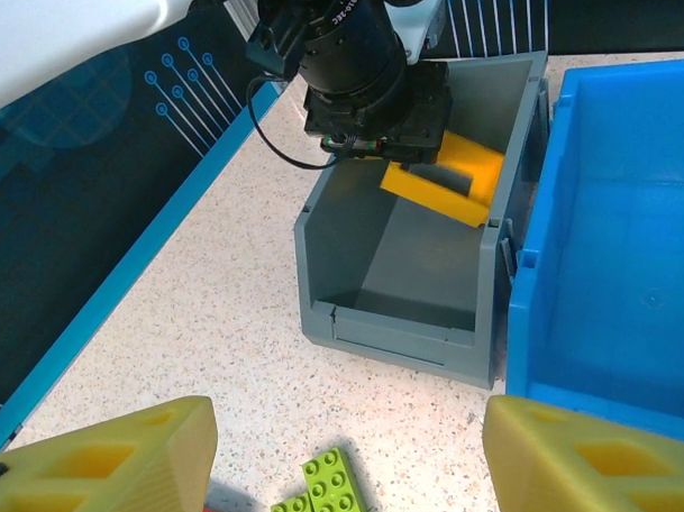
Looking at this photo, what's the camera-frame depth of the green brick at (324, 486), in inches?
It's about 12.4 inches away.
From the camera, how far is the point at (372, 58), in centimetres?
It's about 23.0 centimetres away.
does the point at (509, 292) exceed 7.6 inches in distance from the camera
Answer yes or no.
yes
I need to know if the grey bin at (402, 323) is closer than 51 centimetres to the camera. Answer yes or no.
yes
